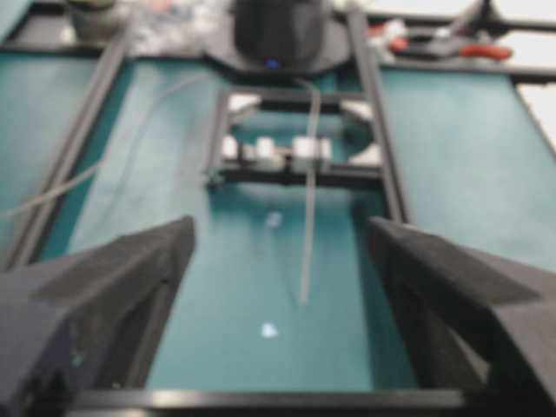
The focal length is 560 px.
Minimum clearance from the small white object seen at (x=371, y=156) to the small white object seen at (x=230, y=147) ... 10 cm
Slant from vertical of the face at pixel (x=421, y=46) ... 82 deg
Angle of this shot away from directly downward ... 49 deg
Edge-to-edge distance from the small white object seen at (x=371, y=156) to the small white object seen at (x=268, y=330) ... 18 cm
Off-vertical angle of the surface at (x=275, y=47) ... 2 deg
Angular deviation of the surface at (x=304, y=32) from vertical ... 2 deg
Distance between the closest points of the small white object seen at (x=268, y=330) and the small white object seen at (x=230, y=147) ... 16 cm
